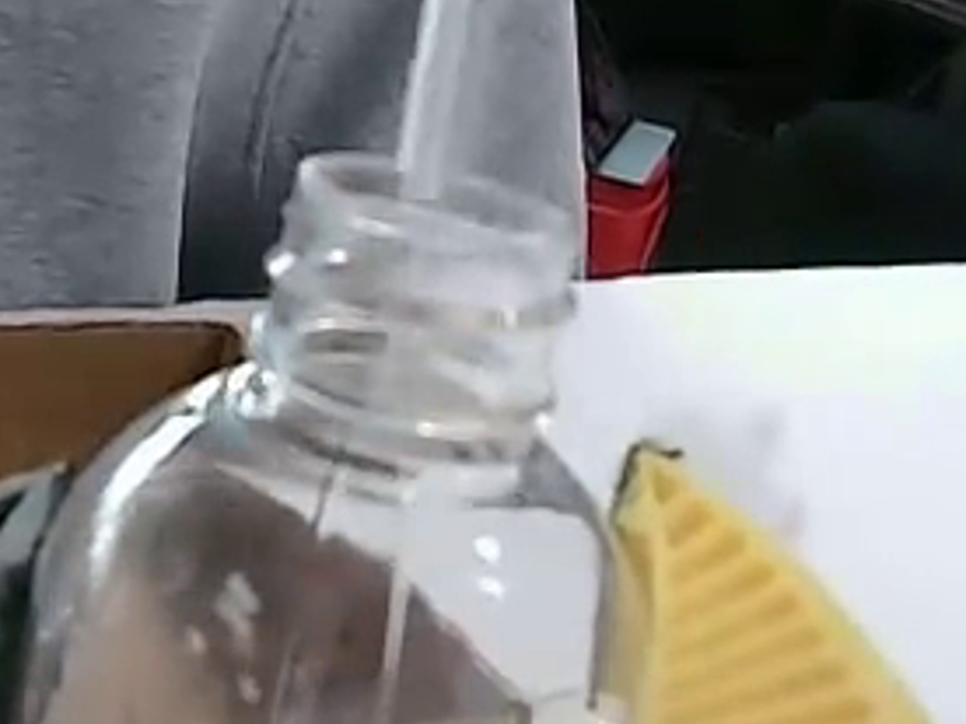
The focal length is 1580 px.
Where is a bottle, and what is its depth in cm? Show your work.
Position in the image: (313, 599)
Edge pixels: (42, 562), (607, 640)
Size in pixels = sqrt((607 - 42)**2 + (640 - 562)**2) = 570 px
True size ~ 3.9 cm
Depth = focal length * true size / size in pixels = 1580 * 3.9 / 570 = 10.8 cm
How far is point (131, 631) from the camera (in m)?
0.11
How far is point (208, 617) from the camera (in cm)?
10.5
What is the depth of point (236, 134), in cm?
55.4
